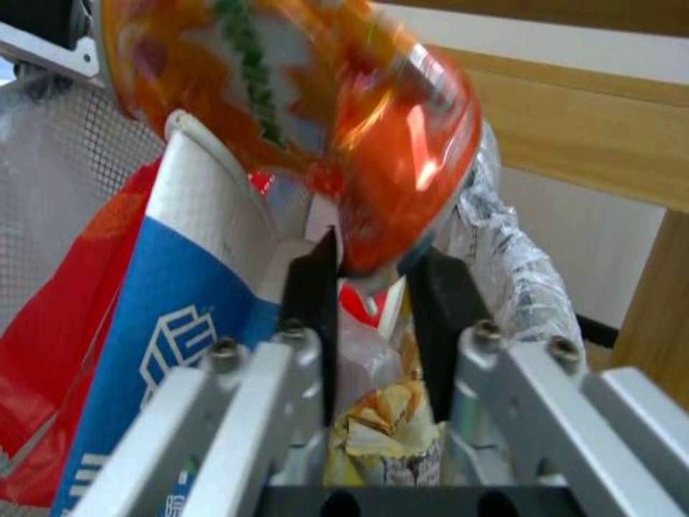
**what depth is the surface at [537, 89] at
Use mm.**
373 millimetres

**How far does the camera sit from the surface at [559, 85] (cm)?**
37 centimetres

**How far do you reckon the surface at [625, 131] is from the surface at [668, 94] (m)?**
0.04 metres

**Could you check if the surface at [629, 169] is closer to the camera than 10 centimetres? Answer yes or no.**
no

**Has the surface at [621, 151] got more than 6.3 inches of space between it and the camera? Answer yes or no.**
yes

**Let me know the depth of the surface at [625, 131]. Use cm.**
35 centimetres

